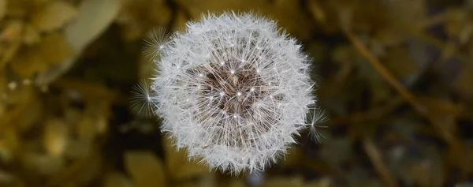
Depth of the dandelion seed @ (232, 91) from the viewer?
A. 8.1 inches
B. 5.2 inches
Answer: A
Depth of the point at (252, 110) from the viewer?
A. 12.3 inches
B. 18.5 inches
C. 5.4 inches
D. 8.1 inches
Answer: D
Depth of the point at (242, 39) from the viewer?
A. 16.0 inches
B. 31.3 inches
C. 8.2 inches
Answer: C
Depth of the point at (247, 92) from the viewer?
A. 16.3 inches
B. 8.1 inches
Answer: B
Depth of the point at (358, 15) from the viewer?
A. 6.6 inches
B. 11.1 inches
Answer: B
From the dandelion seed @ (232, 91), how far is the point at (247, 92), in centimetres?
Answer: 0.4 centimetres.
